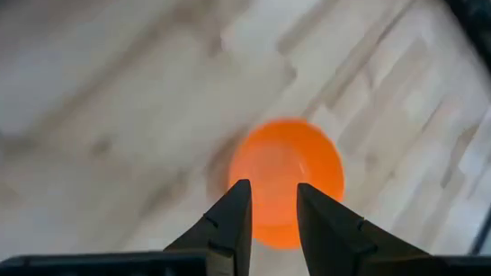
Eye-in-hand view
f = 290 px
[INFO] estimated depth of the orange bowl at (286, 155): 0.314m
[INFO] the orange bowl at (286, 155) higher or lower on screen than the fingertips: higher
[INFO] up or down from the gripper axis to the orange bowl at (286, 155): down
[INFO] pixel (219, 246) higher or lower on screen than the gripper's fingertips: lower
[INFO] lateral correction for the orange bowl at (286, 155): right
